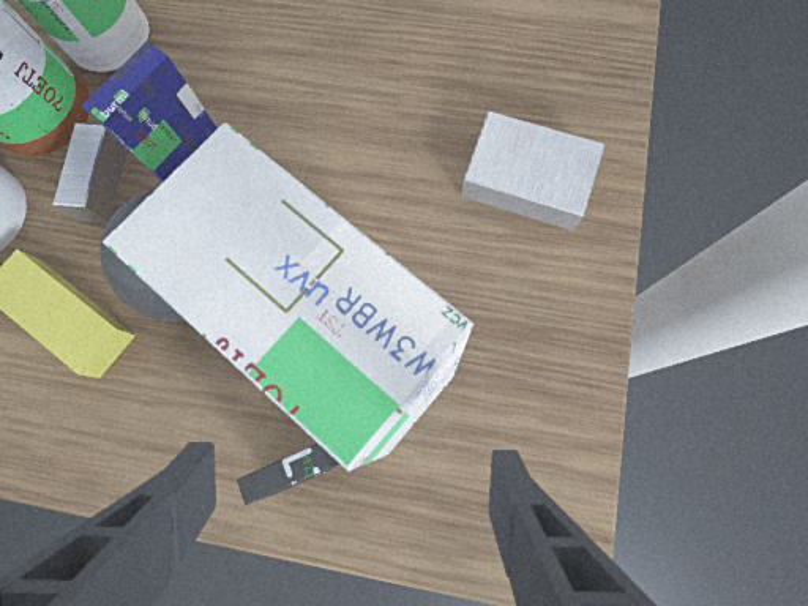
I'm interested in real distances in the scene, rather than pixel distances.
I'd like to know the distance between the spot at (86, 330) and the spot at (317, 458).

About 15.0 cm.

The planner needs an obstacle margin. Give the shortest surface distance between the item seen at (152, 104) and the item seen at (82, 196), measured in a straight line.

About 2.3 cm.

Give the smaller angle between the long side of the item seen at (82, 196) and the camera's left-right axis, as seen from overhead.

About 84°.

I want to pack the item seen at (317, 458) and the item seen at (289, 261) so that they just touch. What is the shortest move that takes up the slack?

About 1.1 cm.

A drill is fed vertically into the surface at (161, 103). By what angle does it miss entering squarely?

About 90°.

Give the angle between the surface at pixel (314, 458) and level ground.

About 1°.

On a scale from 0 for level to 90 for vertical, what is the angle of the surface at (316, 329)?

About 0°.

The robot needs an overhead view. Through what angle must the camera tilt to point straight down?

About 14°.

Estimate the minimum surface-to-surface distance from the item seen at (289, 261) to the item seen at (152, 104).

About 9.4 cm.

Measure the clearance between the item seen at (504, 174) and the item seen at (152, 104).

About 14.7 cm.

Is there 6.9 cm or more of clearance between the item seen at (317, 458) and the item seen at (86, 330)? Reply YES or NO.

YES.

